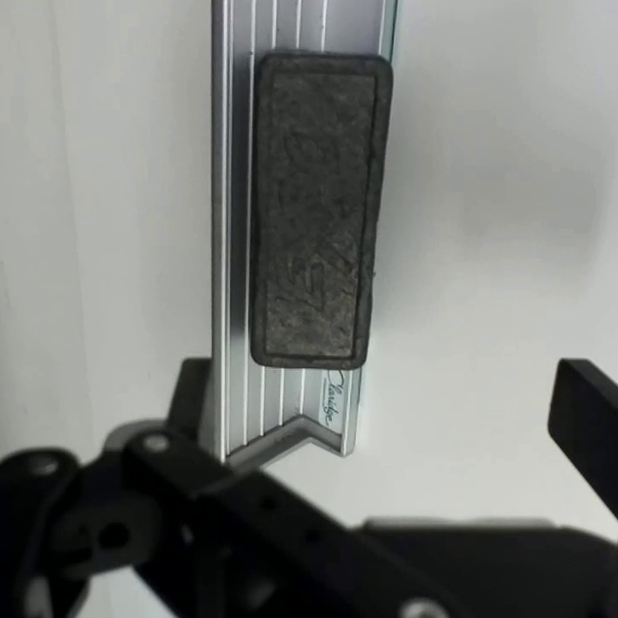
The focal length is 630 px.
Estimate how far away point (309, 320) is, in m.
0.269
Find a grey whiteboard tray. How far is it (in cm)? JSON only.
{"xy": [275, 408], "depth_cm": 32.3}
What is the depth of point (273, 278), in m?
0.263
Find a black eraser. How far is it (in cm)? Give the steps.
Pixel: (320, 91)
Edges: (309, 367), (325, 54)
Apparent size = √((325 - 309)² + (367 - 54)²) = 313 px
Actual size ≈ 12.7 cm
Depth = focal length · actual size / apparent size = 630 · 12.7 / 313 = 25.6 cm
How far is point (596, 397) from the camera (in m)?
0.138
